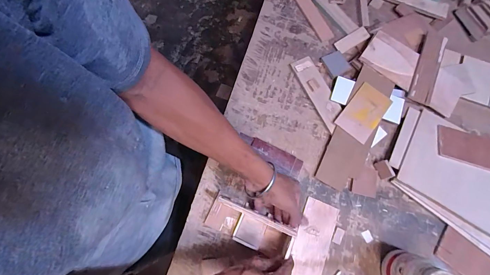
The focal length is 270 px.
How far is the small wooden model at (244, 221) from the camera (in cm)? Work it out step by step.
Edge pixels: (209, 209), (291, 248)
Real span ≈ 17.2 cm
Apparent span = √((291 − 209)² + (248 − 209)²) = 91 px
Distance from the camera = focal length × real span / apparent span = 270 × 17.2 / 91 = 51.0 cm
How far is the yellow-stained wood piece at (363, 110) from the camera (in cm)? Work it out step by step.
Edge pixels: (379, 91), (347, 134)
Real span ≈ 12.1 cm
Apparent span = √((379 − 347)² + (134 − 91)²) = 54 px
Distance from the camera = focal length × real span / apparent span = 270 × 12.1 / 54 = 60.5 cm
